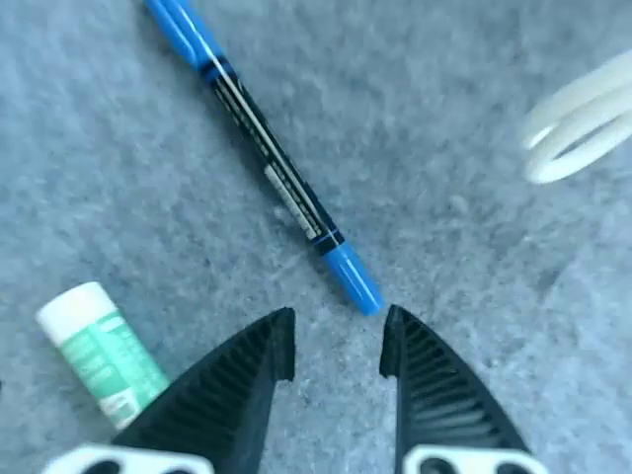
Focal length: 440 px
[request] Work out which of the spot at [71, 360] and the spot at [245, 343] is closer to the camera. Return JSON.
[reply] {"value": "spot at [245, 343]"}
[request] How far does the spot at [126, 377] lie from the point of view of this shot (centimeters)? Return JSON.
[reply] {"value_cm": 13.6}
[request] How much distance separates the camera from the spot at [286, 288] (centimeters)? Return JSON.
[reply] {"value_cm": 15.1}
